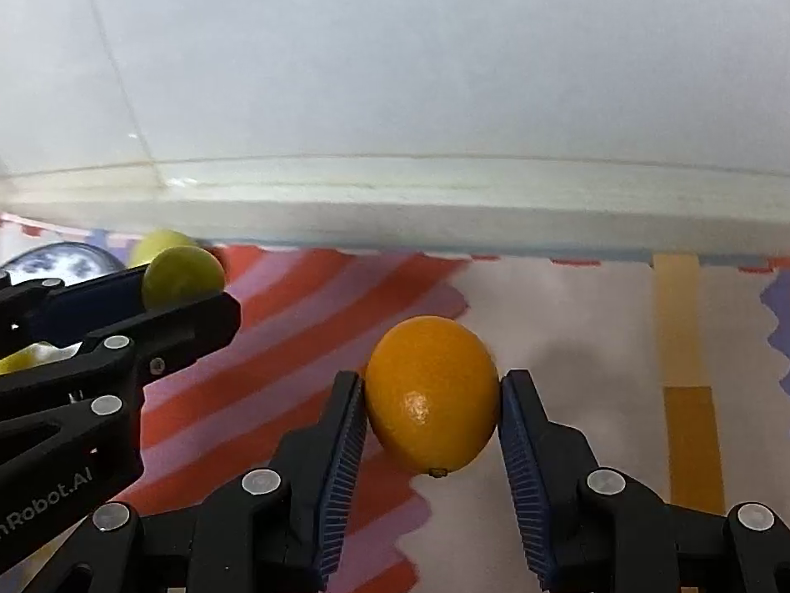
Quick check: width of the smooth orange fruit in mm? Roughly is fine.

I'd estimate 35 mm.

